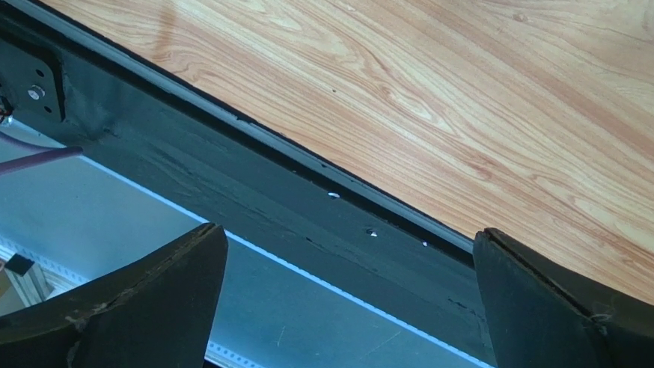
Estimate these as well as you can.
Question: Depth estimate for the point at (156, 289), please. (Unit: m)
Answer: approx. 0.100 m

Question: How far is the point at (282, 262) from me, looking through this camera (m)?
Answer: approx. 0.431 m

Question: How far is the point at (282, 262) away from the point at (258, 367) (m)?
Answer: approx. 0.360 m

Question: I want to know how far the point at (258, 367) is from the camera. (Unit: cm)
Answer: approx. 72.3 cm

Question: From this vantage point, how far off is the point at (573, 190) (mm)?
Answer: approx. 251 mm

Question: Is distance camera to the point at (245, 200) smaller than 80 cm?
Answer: yes

